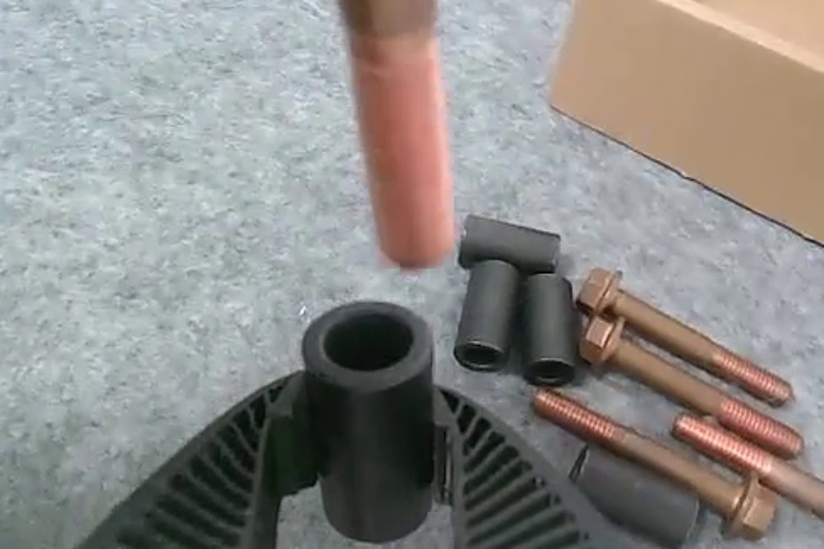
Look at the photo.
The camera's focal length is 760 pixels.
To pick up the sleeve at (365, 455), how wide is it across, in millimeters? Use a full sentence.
A gripper closing on the sleeve at (365, 455) needs an opening of about 18mm.
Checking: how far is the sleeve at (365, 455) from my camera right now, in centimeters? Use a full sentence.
In camera coordinates, the sleeve at (365, 455) has a depth of 11.8cm.
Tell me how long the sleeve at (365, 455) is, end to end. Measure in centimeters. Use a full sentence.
The true length of the sleeve at (365, 455), not its pixel size, is 4.2cm.
